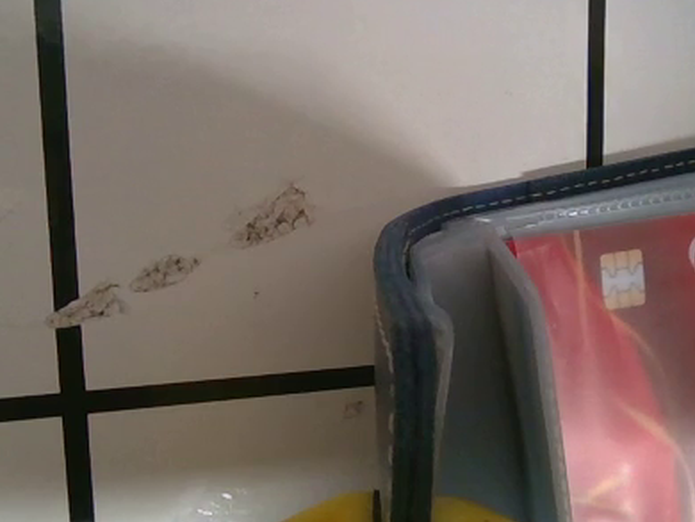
i need the depth for the red credit card at (654, 399)
1: 63.3 centimetres
2: 29.1 centimetres
3: 13.4 centimetres
4: 137.6 centimetres
Answer: 3
Determine whether point (387, 134) is positioned at a distance of less than 31 centimetres from the camera.
1: Yes
2: No
Answer: 1
Point (52, 218) — depth?
1: 11.6 centimetres
2: 6.0 centimetres
Answer: 1
Where along the depth axis is point (302, 501), counting from the camera?
1: 7.6 centimetres
2: 13.1 centimetres
3: 4.4 centimetres
Answer: 2
